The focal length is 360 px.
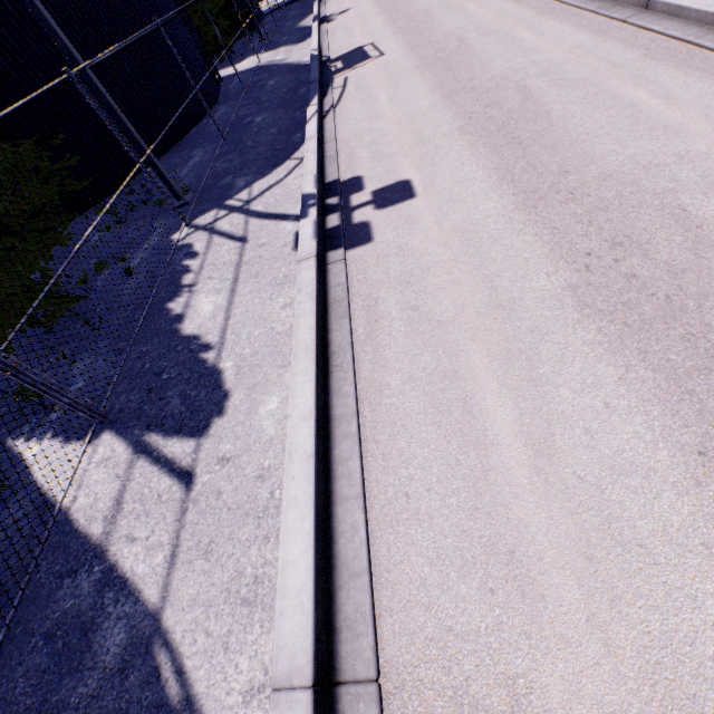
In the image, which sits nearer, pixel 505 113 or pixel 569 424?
pixel 569 424

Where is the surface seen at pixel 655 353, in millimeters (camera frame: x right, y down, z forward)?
(2748, -36, 3287)

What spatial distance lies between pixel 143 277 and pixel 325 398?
19.3ft

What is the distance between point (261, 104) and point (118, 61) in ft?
15.2

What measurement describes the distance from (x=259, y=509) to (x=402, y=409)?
1.89 metres

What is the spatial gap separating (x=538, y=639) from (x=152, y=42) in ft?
62.1

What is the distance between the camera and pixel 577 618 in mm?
2414

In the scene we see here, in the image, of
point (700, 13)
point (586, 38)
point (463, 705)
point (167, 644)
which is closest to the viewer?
point (463, 705)

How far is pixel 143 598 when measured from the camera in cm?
366

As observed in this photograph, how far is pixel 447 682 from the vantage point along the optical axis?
2.44m

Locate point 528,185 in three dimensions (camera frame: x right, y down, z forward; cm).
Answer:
(257, -257, 536)

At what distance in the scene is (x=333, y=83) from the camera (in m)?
12.2

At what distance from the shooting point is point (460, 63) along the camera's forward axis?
9344 mm

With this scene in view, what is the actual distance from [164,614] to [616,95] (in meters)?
9.71

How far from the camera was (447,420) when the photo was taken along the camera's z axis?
3566 millimetres

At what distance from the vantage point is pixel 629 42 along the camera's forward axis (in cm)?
696

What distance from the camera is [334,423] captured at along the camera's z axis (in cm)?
390

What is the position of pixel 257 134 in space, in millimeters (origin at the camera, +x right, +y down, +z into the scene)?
(-3197, -7126, 11430)

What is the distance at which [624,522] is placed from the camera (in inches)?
104

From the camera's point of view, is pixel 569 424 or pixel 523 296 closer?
pixel 569 424

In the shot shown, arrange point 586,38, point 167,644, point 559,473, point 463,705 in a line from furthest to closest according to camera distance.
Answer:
point 586,38
point 167,644
point 559,473
point 463,705

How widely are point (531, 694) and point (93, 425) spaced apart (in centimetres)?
564

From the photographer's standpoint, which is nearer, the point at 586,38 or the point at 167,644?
the point at 167,644
